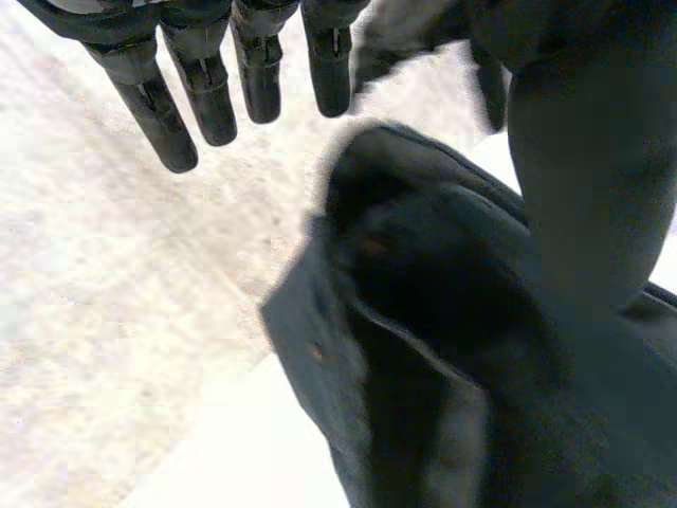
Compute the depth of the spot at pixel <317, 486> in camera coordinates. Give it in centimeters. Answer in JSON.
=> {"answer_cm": 34.6}
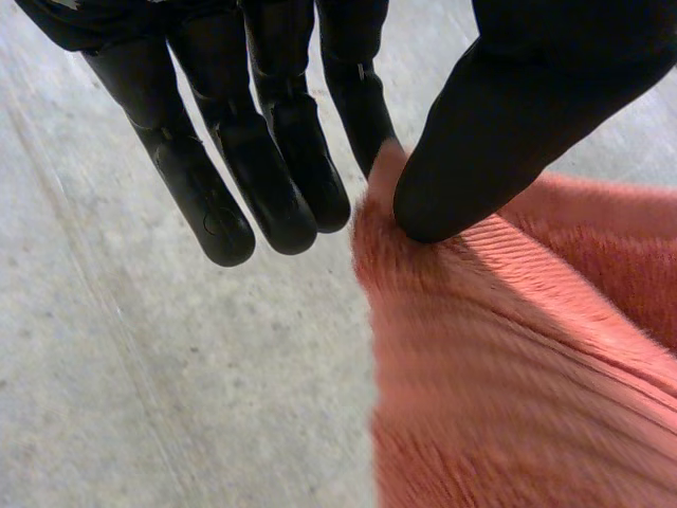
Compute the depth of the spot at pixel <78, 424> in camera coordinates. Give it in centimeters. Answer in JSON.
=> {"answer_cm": 50.4}
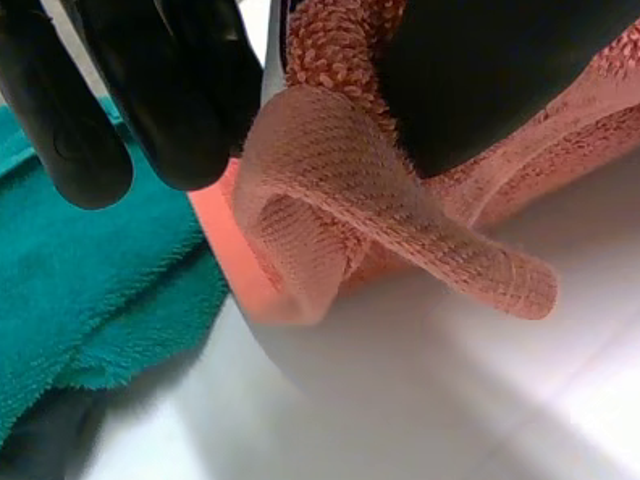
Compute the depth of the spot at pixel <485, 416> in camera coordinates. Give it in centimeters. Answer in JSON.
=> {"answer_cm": 18.7}
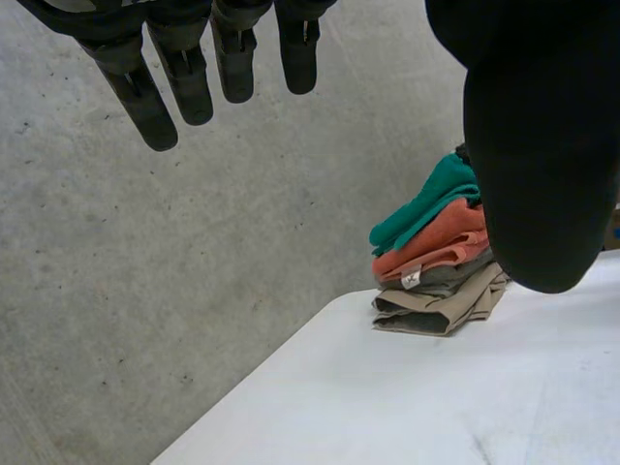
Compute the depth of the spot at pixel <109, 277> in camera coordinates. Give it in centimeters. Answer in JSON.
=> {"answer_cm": 63.8}
